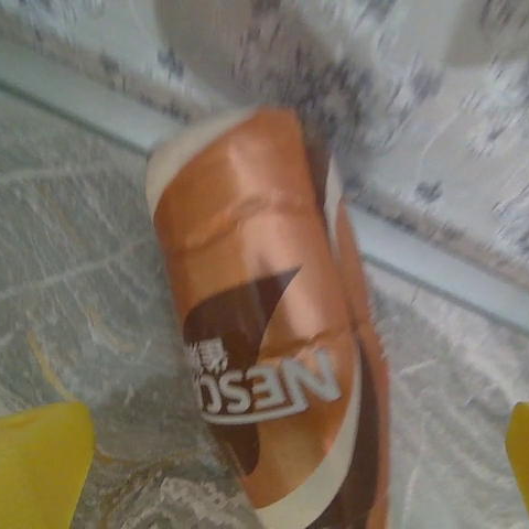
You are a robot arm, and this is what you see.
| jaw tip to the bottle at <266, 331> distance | 23 mm |
